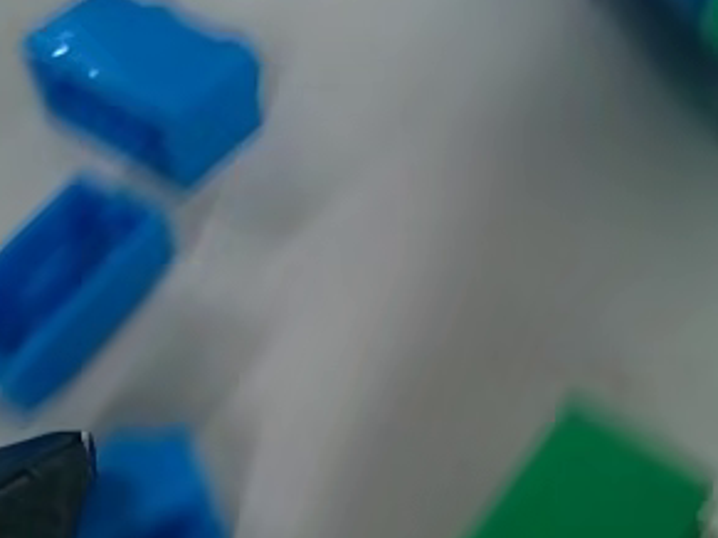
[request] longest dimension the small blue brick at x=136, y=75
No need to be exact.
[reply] 4cm
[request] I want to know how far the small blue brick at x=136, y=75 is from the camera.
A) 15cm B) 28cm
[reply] A)
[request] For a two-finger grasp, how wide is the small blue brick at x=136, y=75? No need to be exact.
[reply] 2cm
